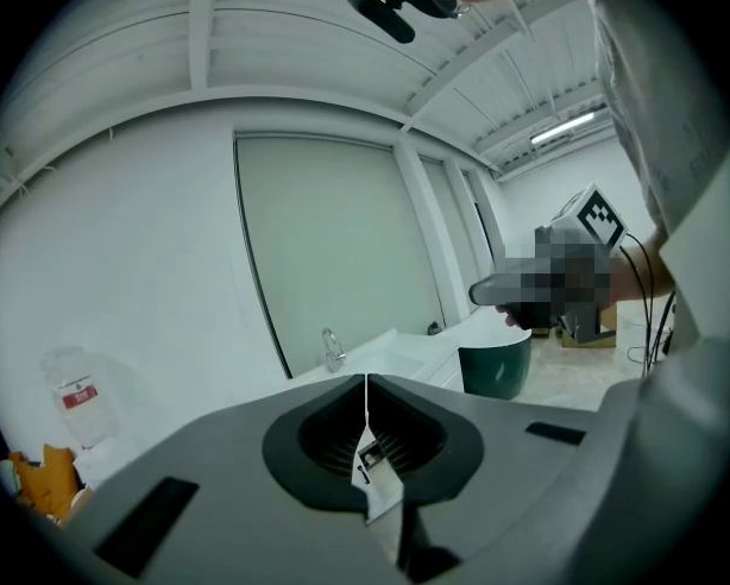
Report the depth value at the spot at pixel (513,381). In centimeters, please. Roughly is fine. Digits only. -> 94
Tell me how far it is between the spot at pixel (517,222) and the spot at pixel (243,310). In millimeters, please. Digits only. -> 5125
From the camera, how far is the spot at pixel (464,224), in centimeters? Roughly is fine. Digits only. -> 227
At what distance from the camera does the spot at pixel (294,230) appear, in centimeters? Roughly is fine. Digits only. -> 110
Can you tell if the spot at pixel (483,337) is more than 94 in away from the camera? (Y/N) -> N
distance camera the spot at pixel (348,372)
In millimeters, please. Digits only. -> 920
